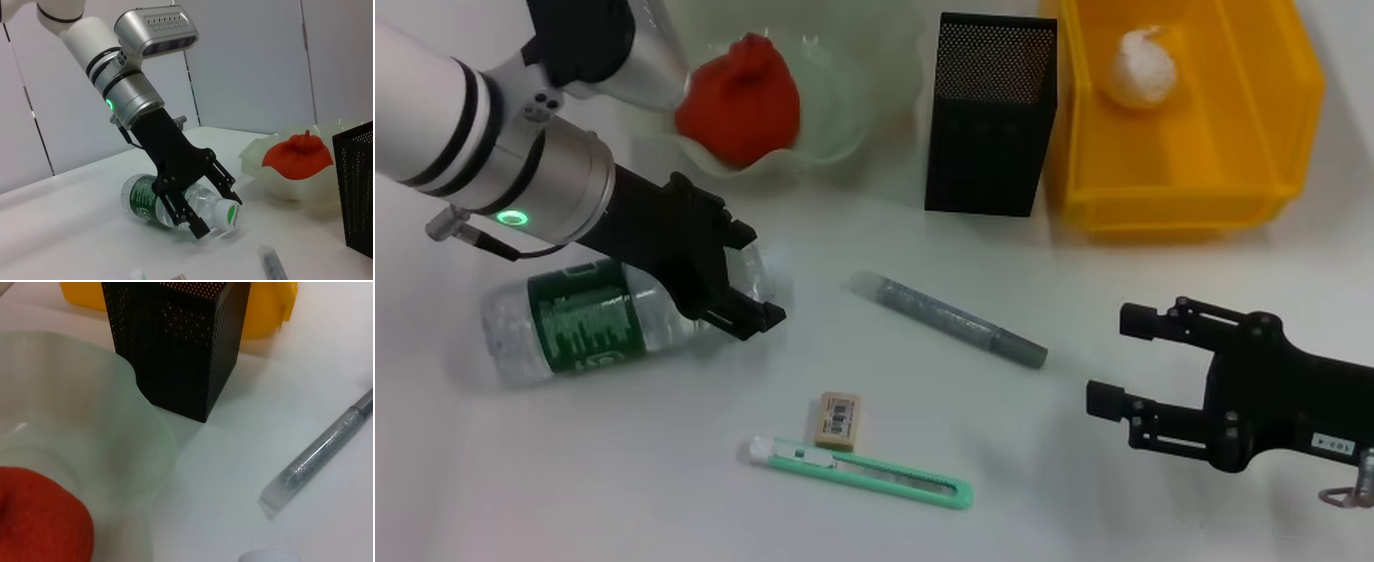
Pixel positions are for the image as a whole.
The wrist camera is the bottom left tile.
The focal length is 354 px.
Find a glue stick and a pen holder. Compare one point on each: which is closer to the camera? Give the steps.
Glue stick: at (317, 455), depth: about 24.5 cm
Pen holder: at (180, 345), depth: about 21.6 cm
Compare the depths: 21.6 < 24.5
Closer: pen holder
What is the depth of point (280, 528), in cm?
22.6
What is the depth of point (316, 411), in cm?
27.7
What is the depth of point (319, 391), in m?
0.29
